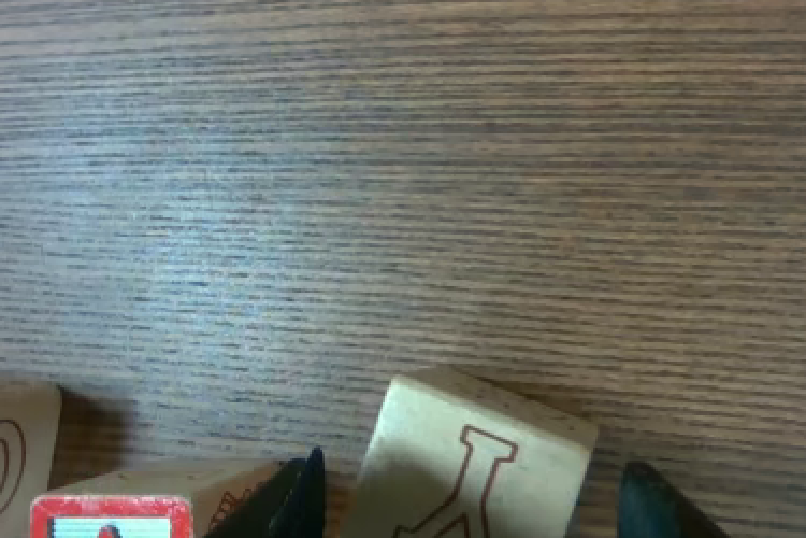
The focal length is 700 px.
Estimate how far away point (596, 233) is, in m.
0.126
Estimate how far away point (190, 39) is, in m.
0.150
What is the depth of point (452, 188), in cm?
13.3
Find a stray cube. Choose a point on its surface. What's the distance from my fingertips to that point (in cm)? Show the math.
Where the fingertips would meet: pixel (468, 493), depth ≈ 9.5 cm
Stray cube: pixel (473, 463), depth ≈ 9.6 cm
Ahead = object depth - fingertip depth = 9.6 - 9.5 = 0.1 cm
Right of the fingertips ≈ 0.1 cm
Down from the fingertips ≈ -0.4 cm
Distance = sqrt(ahead^2 + right^2 + down^2) = sqrt(0.1^2 + 0.1^2 + (-0.4)^2) = 0.4 cm
